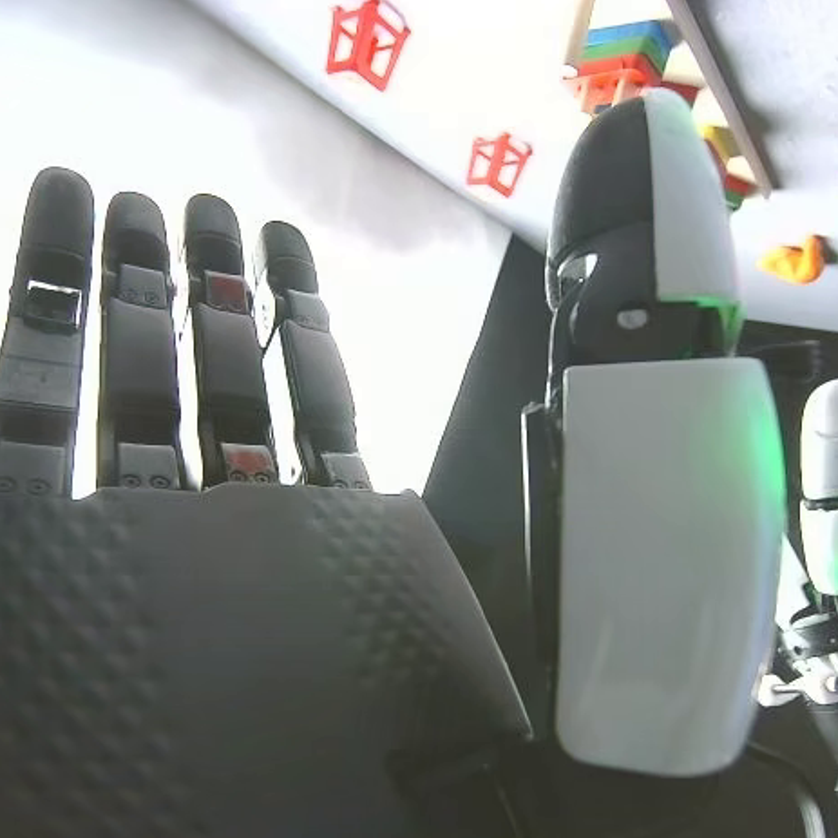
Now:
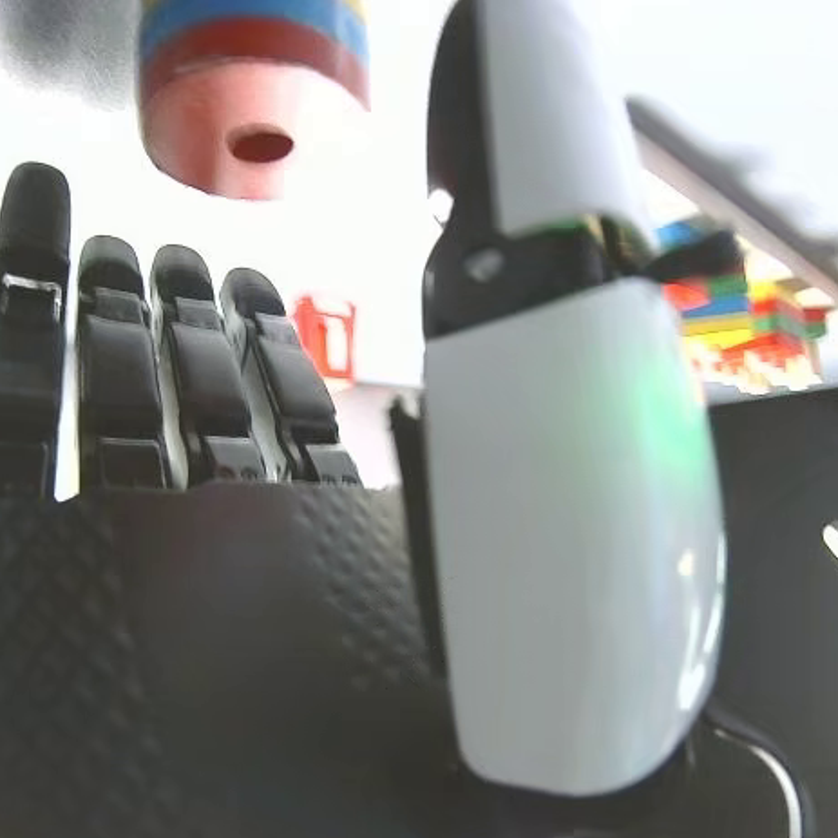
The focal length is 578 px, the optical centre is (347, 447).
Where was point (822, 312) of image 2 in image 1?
[744, 187]
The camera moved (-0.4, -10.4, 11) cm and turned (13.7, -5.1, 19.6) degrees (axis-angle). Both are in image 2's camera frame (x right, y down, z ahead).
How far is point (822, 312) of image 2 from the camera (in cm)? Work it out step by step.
Same point in image 1: (744, 187)
Lens distortion: too large to triangulate
Depth ≈ 29.4 cm
